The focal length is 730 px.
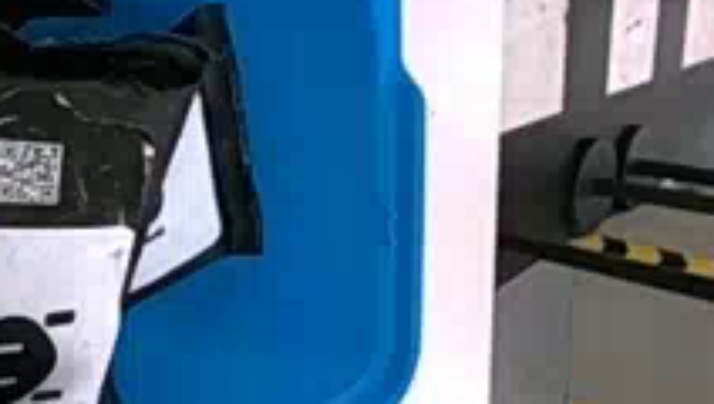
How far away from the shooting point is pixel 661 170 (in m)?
2.527

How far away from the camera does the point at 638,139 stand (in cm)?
266.4

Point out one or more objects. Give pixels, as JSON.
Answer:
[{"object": "black packet", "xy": [1, 311]}]

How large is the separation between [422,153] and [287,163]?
50 millimetres

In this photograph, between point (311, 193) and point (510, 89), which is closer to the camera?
point (311, 193)

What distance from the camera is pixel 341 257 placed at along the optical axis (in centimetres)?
26.6

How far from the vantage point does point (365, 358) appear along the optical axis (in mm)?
267

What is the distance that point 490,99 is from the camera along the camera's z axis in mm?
421

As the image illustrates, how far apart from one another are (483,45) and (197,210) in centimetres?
22.5

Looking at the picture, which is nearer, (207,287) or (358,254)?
(358,254)

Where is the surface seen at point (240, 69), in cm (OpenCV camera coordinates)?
(-4.2, -4.8, 26.4)

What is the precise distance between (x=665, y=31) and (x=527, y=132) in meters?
1.047

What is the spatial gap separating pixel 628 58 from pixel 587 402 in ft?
4.006

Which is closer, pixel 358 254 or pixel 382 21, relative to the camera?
pixel 382 21

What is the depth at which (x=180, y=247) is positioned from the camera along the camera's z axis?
0.235 m

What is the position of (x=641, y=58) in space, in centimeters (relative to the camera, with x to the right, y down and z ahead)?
(102.1, -51.4, 259.9)

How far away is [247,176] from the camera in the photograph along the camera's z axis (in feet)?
0.827

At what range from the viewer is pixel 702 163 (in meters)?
3.431
